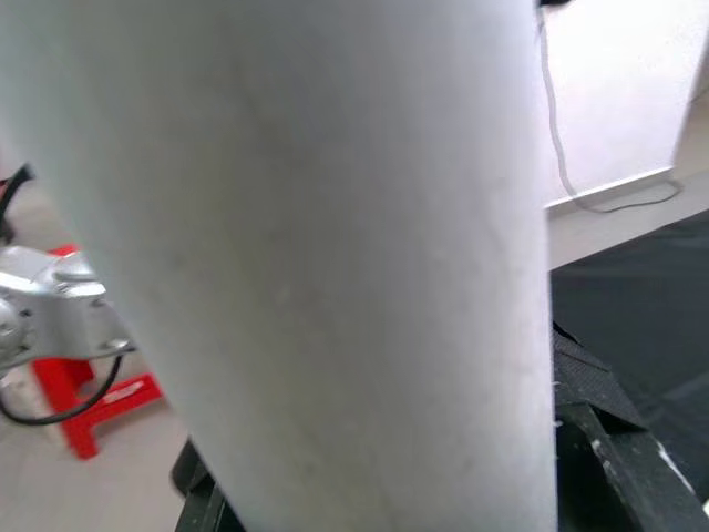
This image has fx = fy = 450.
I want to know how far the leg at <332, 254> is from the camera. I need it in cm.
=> Its depth is about 4.6 centimeters.
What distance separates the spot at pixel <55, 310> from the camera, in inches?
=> It's 10.7 inches away.
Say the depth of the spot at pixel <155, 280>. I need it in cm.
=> About 5.1 centimeters.
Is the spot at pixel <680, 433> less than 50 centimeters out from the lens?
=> Yes
